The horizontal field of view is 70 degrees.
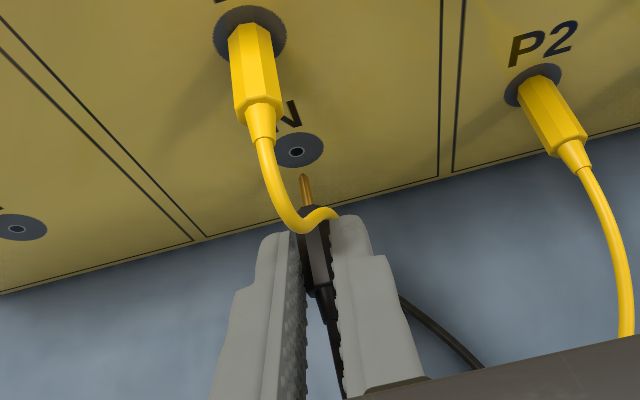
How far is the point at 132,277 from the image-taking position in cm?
22.4

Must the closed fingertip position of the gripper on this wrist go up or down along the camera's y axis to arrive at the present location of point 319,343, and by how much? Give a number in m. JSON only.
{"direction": "down", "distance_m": 0.043}

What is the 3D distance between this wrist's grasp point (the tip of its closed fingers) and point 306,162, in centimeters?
4.7

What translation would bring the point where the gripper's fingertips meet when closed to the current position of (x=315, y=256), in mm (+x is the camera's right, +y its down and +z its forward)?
(-1, 1, -6)

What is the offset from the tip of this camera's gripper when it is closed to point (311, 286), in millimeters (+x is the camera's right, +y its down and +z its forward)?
(-2, 10, -9)

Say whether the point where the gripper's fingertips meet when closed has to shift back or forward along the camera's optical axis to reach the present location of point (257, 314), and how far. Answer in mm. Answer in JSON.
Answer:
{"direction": "back", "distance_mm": 43}

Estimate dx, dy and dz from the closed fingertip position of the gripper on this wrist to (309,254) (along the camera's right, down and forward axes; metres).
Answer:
(-0.002, 0.001, -0.005)

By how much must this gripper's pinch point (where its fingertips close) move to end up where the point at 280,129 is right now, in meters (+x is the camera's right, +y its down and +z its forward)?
(-0.014, -0.042, 0.015)

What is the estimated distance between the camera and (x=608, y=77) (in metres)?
0.175

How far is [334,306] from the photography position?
0.459ft

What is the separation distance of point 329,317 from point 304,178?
53 mm

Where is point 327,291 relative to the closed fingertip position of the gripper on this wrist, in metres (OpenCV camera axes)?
(0.003, 0.012, -0.010)

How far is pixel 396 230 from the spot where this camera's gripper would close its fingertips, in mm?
67

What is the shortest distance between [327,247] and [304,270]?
0.010 metres

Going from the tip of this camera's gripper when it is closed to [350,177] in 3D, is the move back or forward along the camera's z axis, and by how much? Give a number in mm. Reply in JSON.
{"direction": "forward", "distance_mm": 49}

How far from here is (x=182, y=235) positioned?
0.708 feet

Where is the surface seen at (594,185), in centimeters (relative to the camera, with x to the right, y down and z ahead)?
(8.7, -0.5, 14.5)

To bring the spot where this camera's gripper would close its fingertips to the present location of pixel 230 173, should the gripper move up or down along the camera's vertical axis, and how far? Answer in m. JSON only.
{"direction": "up", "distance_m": 0.027}

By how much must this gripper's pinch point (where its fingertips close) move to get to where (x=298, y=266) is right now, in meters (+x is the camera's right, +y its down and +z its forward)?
(-0.006, 0.004, -0.009)
